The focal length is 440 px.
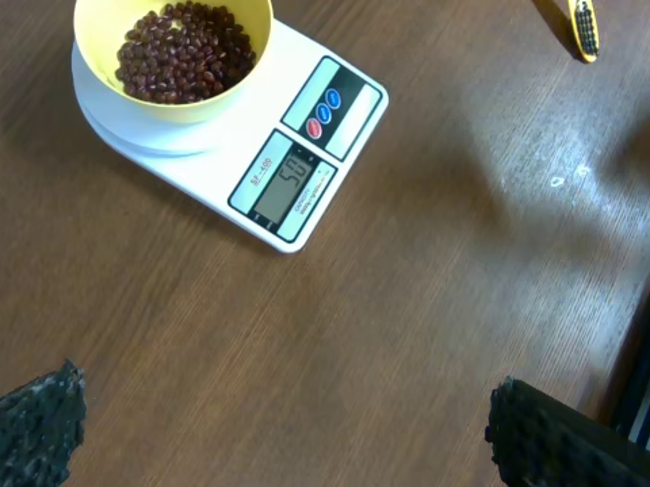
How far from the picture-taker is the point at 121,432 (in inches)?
11.26

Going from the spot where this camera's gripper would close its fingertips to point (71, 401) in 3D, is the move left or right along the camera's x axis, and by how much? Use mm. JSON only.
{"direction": "left", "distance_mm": 45}

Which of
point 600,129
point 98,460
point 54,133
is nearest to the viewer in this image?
point 98,460

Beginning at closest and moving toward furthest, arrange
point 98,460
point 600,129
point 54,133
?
1. point 98,460
2. point 54,133
3. point 600,129

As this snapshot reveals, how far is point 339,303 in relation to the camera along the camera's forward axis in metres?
0.33

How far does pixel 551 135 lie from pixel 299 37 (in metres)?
0.22

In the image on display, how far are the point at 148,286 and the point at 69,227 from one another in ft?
0.24

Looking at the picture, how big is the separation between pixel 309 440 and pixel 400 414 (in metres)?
0.07

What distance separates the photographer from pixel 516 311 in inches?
13.48

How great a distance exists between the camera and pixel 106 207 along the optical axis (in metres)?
0.32

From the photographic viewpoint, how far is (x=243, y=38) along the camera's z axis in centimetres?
30.1

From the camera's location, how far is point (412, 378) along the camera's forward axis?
0.32 m

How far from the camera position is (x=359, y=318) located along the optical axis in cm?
32.4

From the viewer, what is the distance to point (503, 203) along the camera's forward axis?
36.0 cm

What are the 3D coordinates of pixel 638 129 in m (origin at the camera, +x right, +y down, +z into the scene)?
(0.267, -0.098, 0.392)

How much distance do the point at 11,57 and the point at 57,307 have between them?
0.672 ft

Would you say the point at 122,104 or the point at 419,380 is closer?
the point at 122,104

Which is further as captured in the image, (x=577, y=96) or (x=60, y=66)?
(x=577, y=96)

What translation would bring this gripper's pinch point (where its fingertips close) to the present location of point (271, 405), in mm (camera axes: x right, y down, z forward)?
(-30, 79, 209)

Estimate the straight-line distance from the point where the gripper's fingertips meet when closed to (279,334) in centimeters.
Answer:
22.3

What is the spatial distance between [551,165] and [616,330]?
13.8cm

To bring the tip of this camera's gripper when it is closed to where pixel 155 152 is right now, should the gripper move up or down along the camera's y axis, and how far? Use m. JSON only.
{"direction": "up", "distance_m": 0.097}

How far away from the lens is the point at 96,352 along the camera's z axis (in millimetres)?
294

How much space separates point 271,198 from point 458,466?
9.07 inches

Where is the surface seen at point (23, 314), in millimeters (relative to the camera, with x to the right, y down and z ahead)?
(-211, 50, 292)

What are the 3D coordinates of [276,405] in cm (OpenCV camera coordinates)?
(-3.4, 11.3, 30.4)
